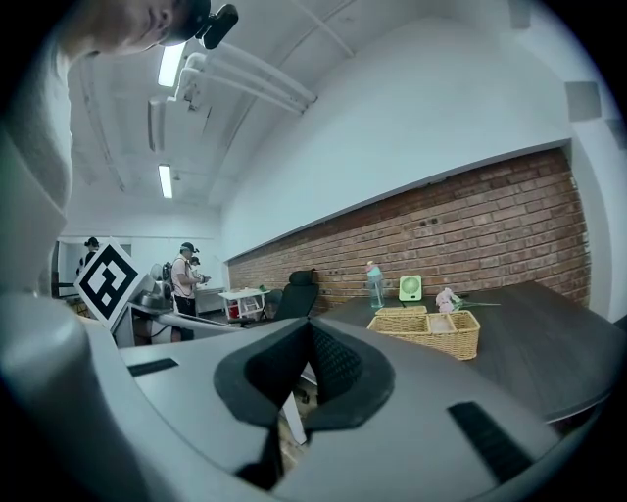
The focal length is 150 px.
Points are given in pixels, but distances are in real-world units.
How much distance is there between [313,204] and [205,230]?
3983 millimetres

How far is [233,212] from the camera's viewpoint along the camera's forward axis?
309.2cm

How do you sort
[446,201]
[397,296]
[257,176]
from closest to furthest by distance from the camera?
[446,201] < [397,296] < [257,176]

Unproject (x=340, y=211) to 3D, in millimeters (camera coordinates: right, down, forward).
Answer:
(214, -279, 1112)

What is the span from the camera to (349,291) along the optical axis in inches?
46.73

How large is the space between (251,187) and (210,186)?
1753mm

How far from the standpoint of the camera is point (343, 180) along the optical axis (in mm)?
1060

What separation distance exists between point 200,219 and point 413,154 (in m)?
4.910

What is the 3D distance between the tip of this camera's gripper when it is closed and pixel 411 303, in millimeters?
880

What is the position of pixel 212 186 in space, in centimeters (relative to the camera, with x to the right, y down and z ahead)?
(-250.8, -151.1, 311.9)

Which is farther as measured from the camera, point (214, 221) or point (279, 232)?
point (214, 221)

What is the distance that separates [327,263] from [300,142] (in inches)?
52.11

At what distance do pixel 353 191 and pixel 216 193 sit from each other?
3.889 m

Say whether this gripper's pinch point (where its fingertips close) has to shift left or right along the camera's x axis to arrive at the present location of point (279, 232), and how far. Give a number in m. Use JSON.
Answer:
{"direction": "left", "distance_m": 0.376}

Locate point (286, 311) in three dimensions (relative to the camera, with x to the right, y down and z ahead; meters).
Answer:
(-0.241, 0.591, 1.290)

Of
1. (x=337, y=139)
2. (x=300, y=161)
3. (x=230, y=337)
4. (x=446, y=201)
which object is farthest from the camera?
(x=300, y=161)

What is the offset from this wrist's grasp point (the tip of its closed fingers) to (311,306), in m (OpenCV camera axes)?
(-0.006, 0.424, 1.035)

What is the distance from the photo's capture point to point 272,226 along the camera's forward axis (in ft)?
5.909

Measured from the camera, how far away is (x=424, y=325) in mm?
372

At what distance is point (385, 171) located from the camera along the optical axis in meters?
0.825

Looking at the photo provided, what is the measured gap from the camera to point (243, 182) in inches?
105.08

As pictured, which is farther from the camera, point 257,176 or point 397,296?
point 257,176

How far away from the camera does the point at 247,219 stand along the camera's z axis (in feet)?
8.009

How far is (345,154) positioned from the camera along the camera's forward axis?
103.1 centimetres

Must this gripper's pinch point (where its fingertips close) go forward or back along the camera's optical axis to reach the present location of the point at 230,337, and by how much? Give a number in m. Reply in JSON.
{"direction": "back", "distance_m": 0.037}

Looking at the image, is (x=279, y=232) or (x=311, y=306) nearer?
(x=311, y=306)

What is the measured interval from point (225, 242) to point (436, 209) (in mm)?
4182
